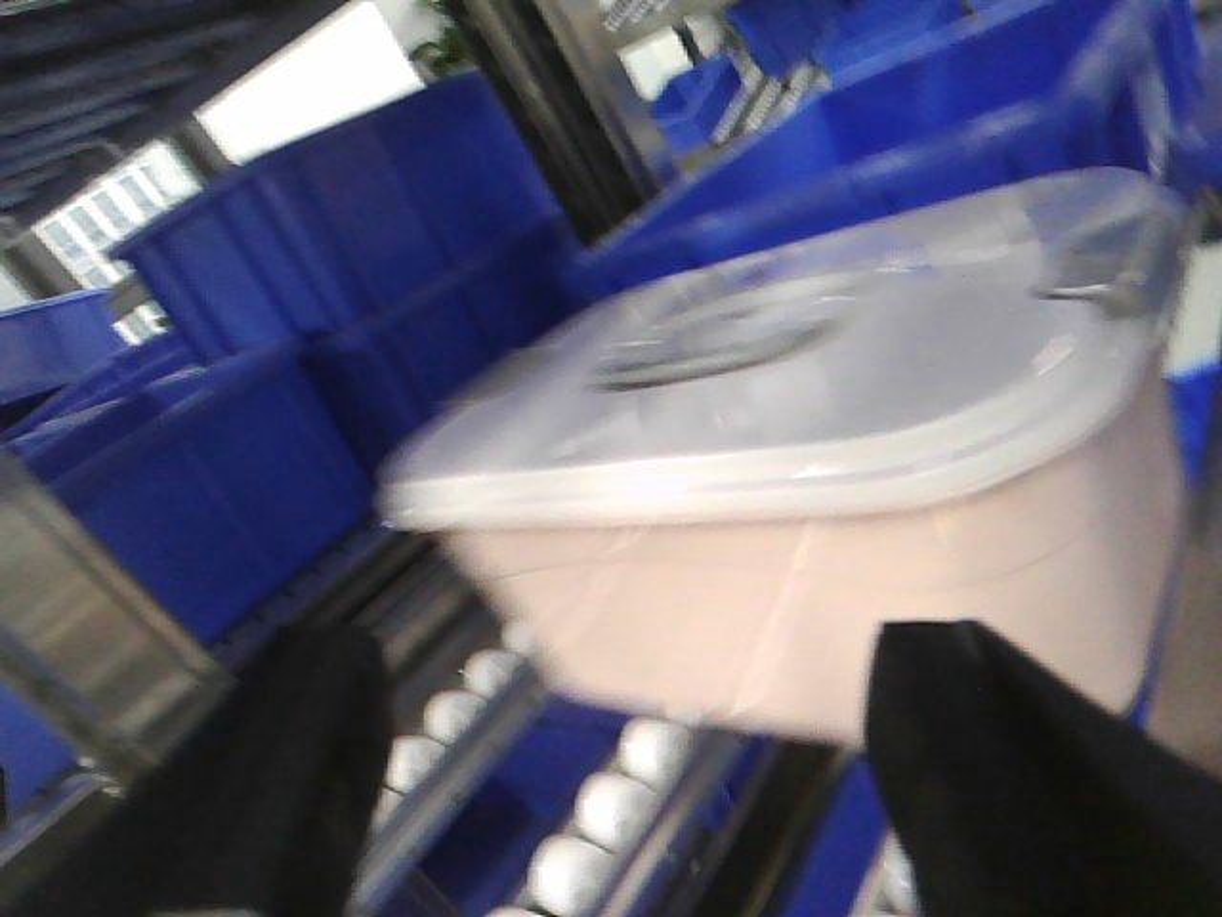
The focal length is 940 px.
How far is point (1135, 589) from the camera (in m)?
0.300
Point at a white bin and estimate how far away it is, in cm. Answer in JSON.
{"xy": [795, 447], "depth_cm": 28.5}
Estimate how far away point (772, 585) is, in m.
0.344
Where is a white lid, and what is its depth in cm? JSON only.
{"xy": [1007, 367], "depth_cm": 27.0}
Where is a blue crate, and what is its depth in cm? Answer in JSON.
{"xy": [312, 237], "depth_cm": 75.6}
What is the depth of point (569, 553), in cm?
39.3
